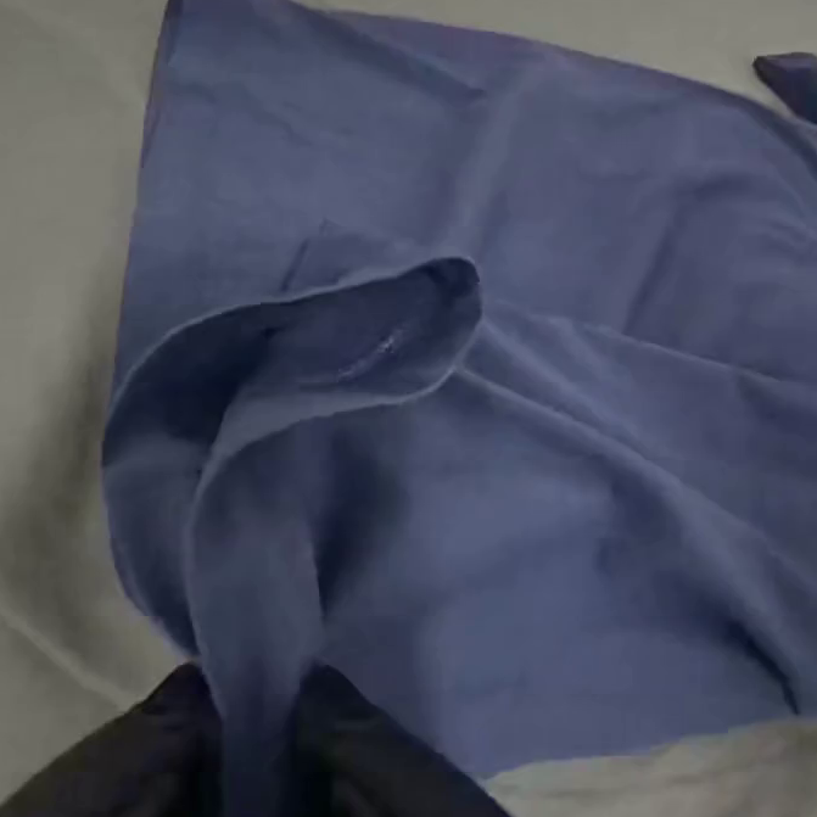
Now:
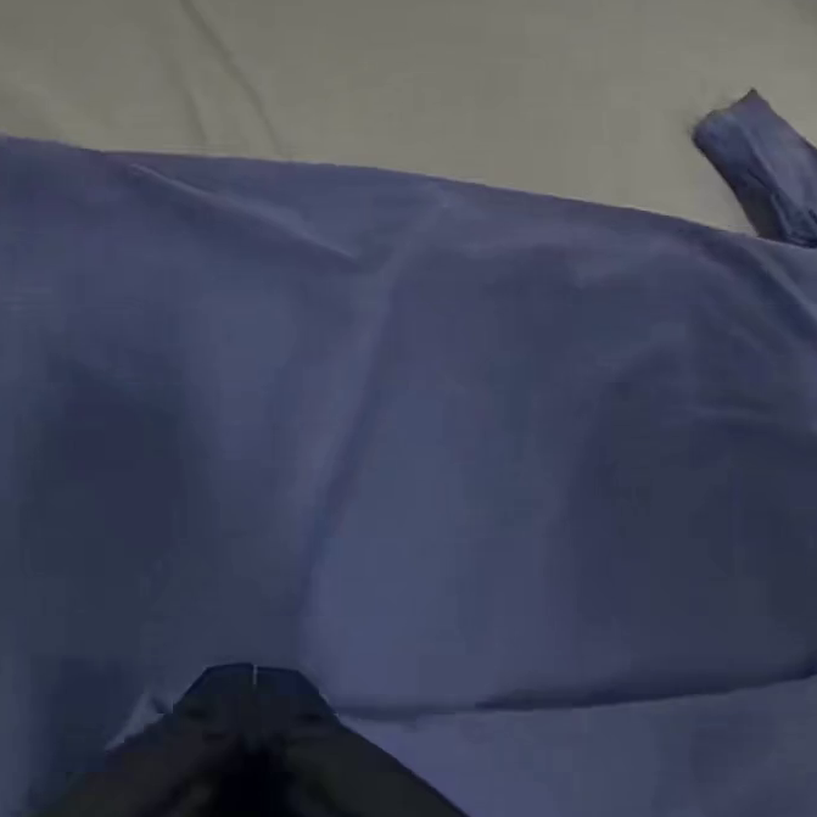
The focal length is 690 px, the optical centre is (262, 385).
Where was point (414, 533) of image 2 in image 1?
[584, 639]
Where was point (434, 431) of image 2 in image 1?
[606, 527]
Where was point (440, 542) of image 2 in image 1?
[608, 648]
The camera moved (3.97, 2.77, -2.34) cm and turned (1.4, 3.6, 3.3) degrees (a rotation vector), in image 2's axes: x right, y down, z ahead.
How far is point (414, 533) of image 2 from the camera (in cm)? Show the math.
Same point in image 1: (584, 639)
Lens distortion: too large to triangulate
Depth by eye ≈ 20.6 cm
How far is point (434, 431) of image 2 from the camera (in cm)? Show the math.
Same point in image 1: (606, 527)
Lens distortion: too large to triangulate
Depth by eye ≈ 22.2 cm
